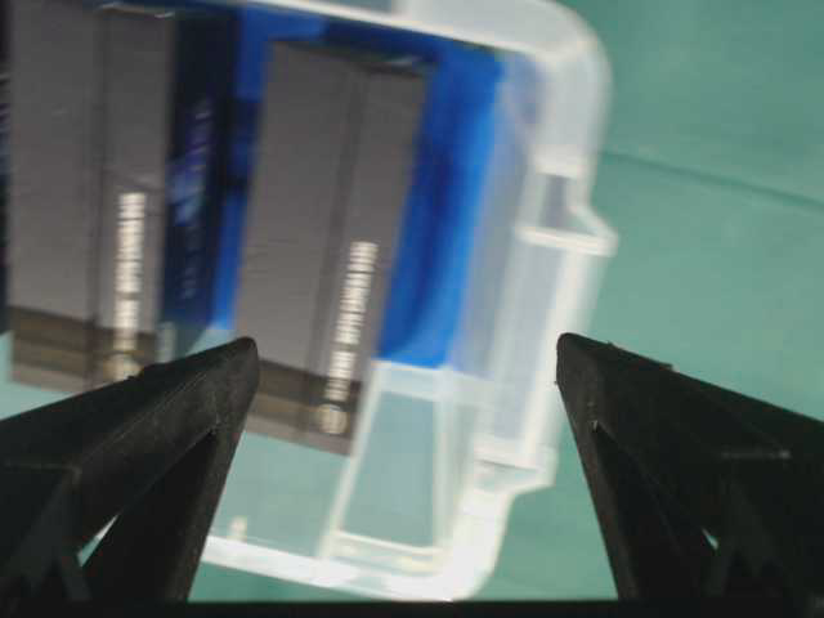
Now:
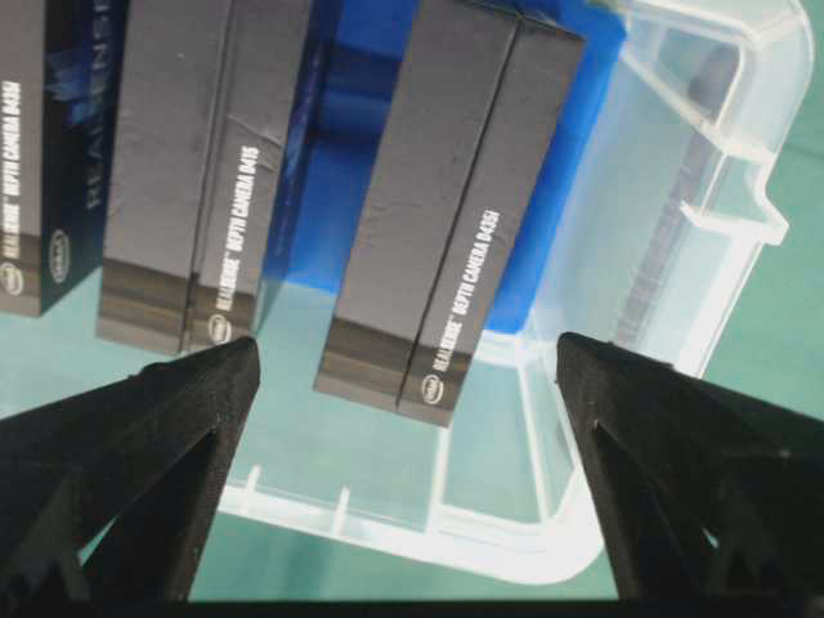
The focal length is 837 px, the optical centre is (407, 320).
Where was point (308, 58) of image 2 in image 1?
[186, 109]
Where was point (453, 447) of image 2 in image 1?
[359, 477]
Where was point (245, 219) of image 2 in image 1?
[140, 262]
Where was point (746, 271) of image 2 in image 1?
[581, 283]
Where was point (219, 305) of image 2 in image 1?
[118, 346]
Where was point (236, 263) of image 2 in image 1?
[133, 304]
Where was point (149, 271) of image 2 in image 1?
[51, 317]
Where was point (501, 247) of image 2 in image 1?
[381, 277]
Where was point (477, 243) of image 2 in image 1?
[353, 274]
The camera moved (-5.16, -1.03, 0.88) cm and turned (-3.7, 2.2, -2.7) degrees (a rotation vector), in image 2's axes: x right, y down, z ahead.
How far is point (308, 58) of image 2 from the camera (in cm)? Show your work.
In image 1: (186, 109)
Lens distortion: small
Corrected for the turn = (186, 109) rotated by (3.7, -2.2, 2.7) degrees = (158, 36)
Parallax in x = 158 − 308 = -150 px
Pixels from centre = 158 − 407 = -249 px
Depth = (focal length × move right − pixels from centre × move ahead) ÷ parallax = (837 × (-5.16) − (-249) × 0.88) ÷ (-150) = (-4318.92 − (-219.12)) ÷ (-150) = -4099.8 ÷ (-150) = 27.3 cm
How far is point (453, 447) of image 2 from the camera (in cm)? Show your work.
In image 1: (359, 477)
Lens distortion: small
Corrected for the turn = (359, 477) rotated by (3.7, -2.2, 2.7) degrees = (321, 419)
Parallax in x = 321 − 453 = -132 px
Pixels from centre = 321 − 407 = -86 px
Depth = (focal length × move right − pixels from centre × move ahead) ÷ parallax = (837 × (-5.16) − (-86) × 0.88) ÷ (-132) = (-4318.92 − (-75.68)) ÷ (-132) = -4243.24 ÷ (-132) = 32.1 cm
